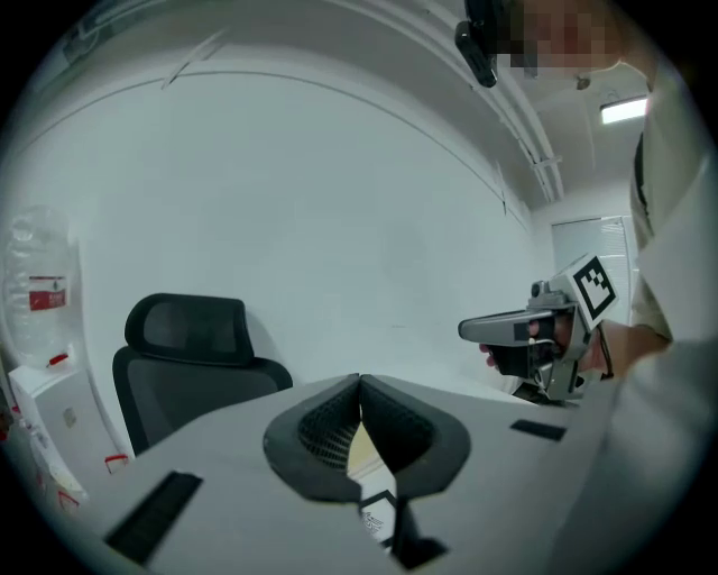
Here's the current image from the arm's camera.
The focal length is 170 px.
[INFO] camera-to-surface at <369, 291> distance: 0.63 m.
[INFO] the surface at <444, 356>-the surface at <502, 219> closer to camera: The surface at <444, 356>.
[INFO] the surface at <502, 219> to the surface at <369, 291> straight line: 1.42 m.
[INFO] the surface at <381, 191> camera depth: 0.65 m.
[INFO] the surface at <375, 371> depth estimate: 0.63 m.
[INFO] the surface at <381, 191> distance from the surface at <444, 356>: 0.84 m.
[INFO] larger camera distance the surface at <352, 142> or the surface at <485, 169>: The surface at <485, 169>.
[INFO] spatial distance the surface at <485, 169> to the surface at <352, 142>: 1.30 m.
